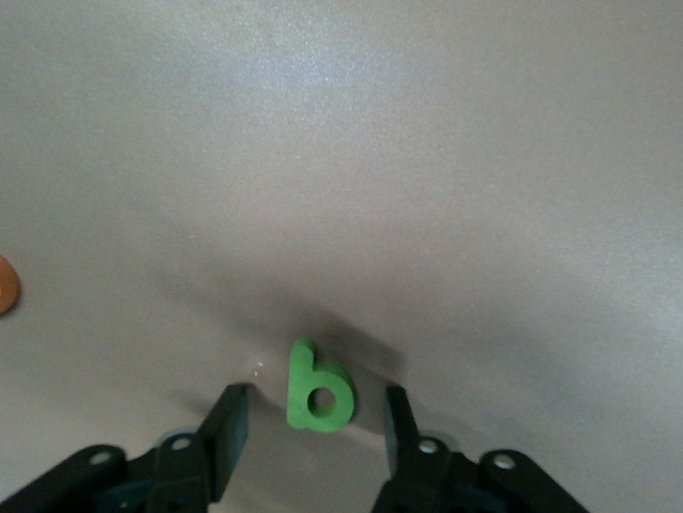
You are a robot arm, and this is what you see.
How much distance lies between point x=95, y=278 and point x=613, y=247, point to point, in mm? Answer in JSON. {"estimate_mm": 186}
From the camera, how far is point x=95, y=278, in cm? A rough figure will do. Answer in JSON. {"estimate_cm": 15}
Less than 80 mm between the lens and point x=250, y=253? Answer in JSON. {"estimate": false}
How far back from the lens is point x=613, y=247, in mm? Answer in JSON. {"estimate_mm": 140}
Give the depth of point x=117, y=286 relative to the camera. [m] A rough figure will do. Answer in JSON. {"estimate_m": 0.15}
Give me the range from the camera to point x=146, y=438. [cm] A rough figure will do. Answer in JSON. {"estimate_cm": 16}
